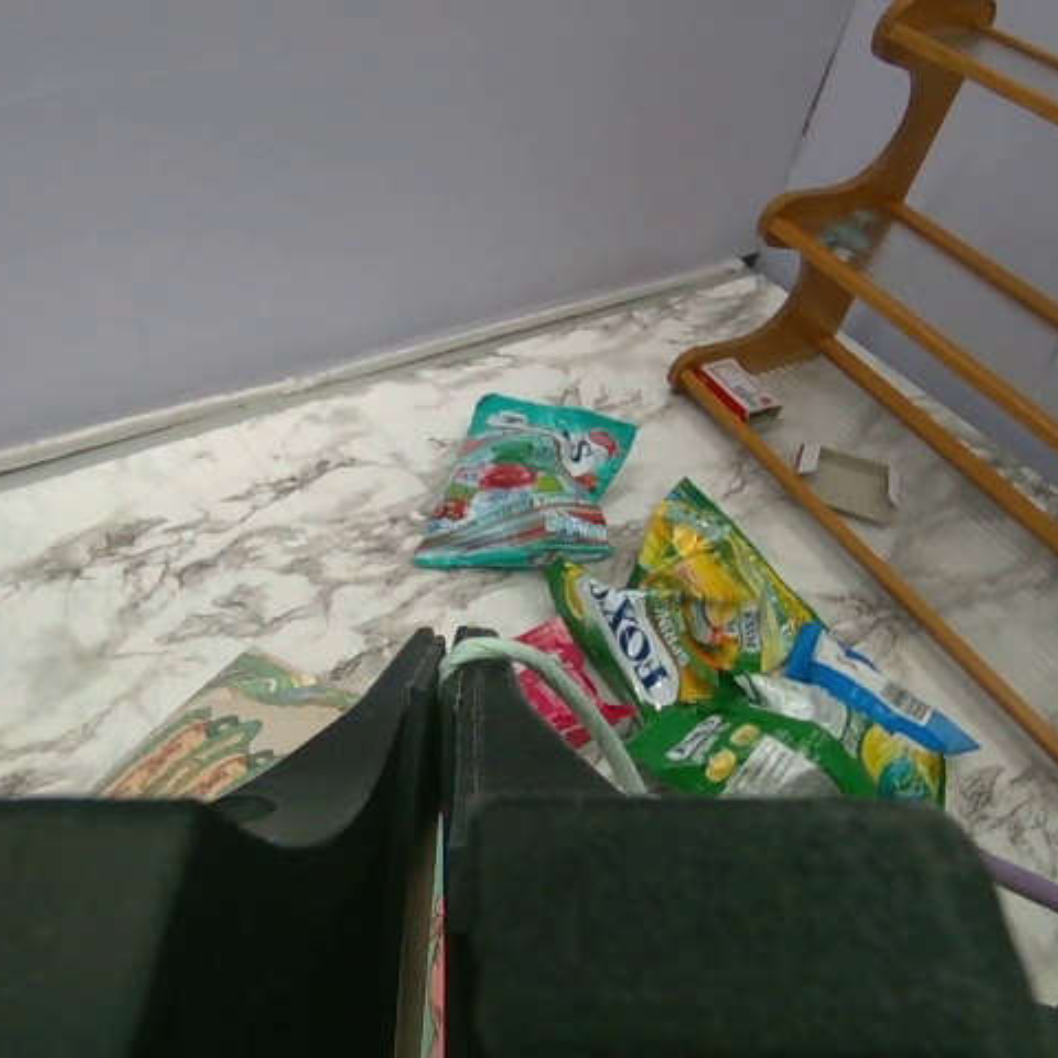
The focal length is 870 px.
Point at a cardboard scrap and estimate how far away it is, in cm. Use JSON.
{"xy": [856, 481], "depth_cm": 68.2}
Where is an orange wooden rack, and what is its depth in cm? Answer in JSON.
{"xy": [970, 287], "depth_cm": 63.3}
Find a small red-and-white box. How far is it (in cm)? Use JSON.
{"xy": [739, 389], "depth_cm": 71.9}
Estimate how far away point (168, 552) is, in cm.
56.0
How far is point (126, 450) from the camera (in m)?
0.618
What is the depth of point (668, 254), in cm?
87.4
